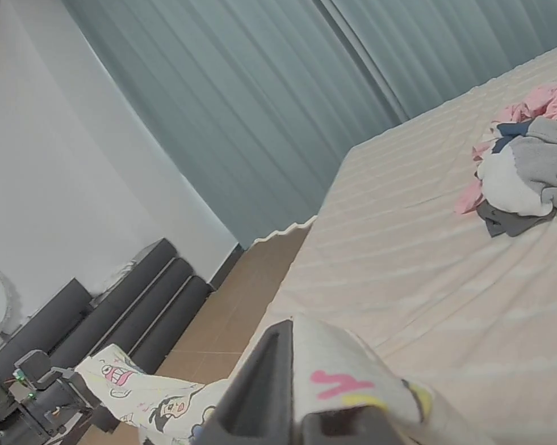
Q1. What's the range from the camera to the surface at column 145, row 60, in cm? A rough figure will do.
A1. 177

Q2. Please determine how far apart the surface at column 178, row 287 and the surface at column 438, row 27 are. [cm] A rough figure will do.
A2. 222

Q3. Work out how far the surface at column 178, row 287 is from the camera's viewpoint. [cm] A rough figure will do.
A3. 204

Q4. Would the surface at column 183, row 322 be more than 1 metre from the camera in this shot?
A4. yes

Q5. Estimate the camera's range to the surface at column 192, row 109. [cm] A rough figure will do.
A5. 188

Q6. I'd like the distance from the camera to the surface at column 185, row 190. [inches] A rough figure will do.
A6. 88

